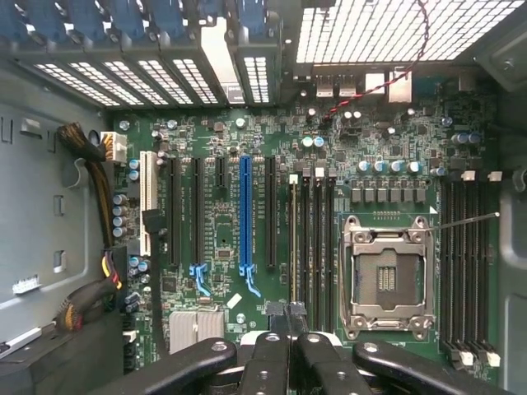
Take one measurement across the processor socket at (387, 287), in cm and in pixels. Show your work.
Physical size ≈ 8.4 cm
Opposite edges: (387, 228), (387, 330)
Apparent size = 330 - 228 = 102 px
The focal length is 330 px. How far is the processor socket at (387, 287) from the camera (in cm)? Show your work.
Depth = focal length * physical size / apparent size = 330 * 8.4 / 102 = 27.2 cm
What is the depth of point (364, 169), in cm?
26.2
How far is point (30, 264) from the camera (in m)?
0.197
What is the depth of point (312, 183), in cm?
27.0
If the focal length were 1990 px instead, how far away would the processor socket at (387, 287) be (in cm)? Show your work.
Depth = focal length * physical size / apparent size = 1990 * 8.4 / 102 = 163.9 cm
